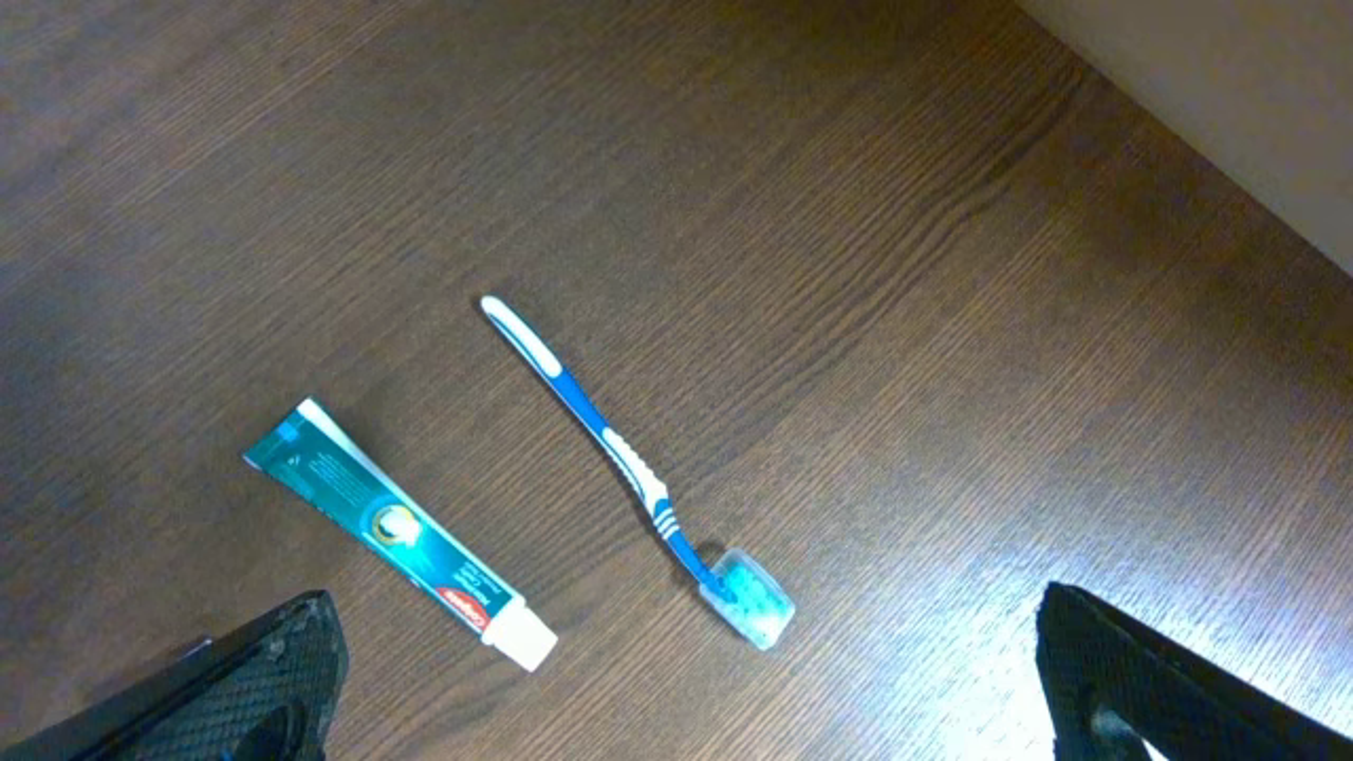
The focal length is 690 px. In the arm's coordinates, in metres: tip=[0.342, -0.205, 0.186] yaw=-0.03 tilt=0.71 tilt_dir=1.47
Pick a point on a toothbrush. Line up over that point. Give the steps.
Toothbrush: pixel (740, 588)
Spot straight below the gripper: (643, 592)
Error right in the image ≈ 0.038 m
Error up in the image ≈ 0.002 m
Image right, in the arm's axes = (cos(yaw), sin(yaw)) = (cos(-0.03), sin(-0.03)) = (1.000, -0.030)
Image up, in the arm's axes = (-sin(yaw), cos(yaw)) = (0.030, 1.000)
Move = error right × image right + error up × image up = 0.038 × (1.000, -0.030) + 0.002 × (0.030, 1.000) = (0.038, 0.001) m
New position = tip + move = (0.342, -0.205) + (0.038, 0.001) = (0.380, -0.204) m
Length of the move = √(0.038² + 0.001²) = 0.038 m
Lined up before the move (within 0.02 m)? 0.038 ≥ 0.02, so no
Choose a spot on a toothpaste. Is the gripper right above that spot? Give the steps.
Toothpaste: pixel (307, 453)
Spot straight below the gripper: (643, 592)
Error right in the image ≈ -0.138 m
Error up in the image ≈ 0.053 m
Image right, in the arm's axes = (cos(yaw), sin(yaw)) = (cos(-0.03), sin(-0.03)) = (1.000, -0.030)
Image up, in the arm's axes = (-sin(yaw), cos(yaw)) = (0.030, 1.000)
Move = error right × image right + error up × image up = -0.138 × (1.000, -0.030) + 0.053 × (0.030, 1.000) = (-0.136, 0.057) m
New position = tip + move = (0.342, -0.205) + (-0.136, 0.057) = (0.206, -0.148) m
Length of the move = √((-0.136)² + 0.057²) = 0.147 m
Lined up (within 0.02 m)? 0.147 ≥ 0.02, so no
